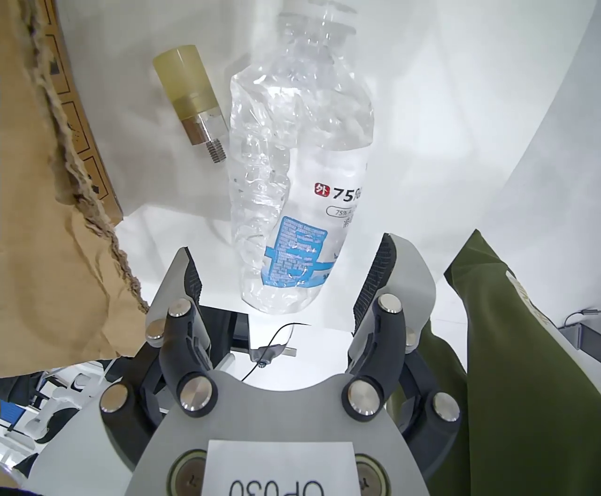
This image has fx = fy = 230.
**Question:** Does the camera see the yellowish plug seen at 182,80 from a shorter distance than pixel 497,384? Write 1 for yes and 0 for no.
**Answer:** 1

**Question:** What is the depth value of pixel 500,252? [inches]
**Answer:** 31.8 inches

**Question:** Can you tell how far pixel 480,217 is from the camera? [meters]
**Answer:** 0.147 meters

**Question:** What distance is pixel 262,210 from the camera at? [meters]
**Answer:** 0.130 meters

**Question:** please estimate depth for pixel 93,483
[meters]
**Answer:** 0.320 meters

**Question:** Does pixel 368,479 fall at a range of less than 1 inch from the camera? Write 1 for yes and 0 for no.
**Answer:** 0

